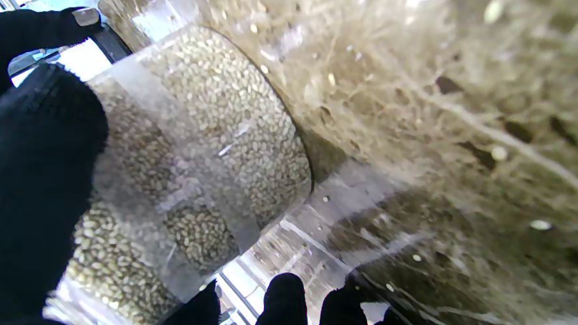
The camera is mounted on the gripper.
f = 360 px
distance camera pixel 364,97
Roughly is fine.
0.08 meters
distance camera pixel 187,35
Roughly is fine.
0.11 meters
distance camera pixel 200,140
Roughly is fine.
0.10 meters
distance camera pixel 37,181
Roughly is fine.
0.06 meters
distance camera pixel 71,182
Roughly is fine.
0.07 meters
distance camera pixel 486,308
Roughly is fine.
0.10 meters
Pixel 482,256 is how far from the camera? Roughly is fine.
0.08 meters
